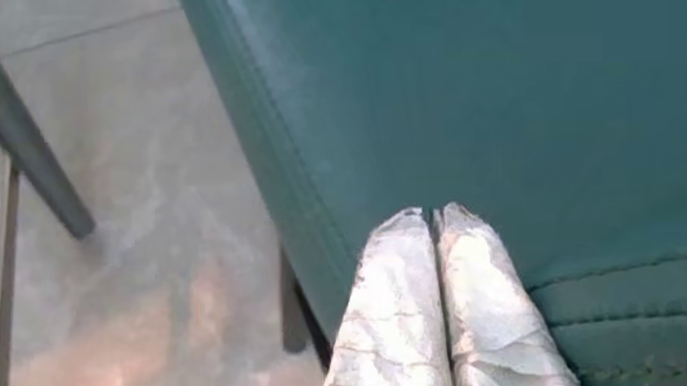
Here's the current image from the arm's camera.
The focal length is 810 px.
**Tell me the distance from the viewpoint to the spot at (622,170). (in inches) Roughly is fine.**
9

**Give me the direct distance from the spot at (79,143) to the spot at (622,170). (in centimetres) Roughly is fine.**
93

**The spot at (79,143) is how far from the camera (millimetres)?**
1060

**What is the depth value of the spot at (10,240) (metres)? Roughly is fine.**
0.81

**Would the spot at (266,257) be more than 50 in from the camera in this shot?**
Nope

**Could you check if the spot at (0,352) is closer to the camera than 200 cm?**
Yep

